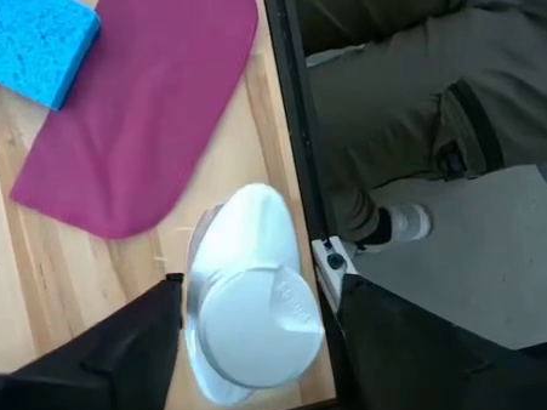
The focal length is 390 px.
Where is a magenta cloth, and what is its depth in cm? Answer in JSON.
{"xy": [119, 147], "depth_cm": 24.4}
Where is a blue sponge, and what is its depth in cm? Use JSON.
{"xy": [20, 40], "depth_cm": 22.0}
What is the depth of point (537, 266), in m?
1.176
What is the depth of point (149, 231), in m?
0.250
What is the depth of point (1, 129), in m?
0.239
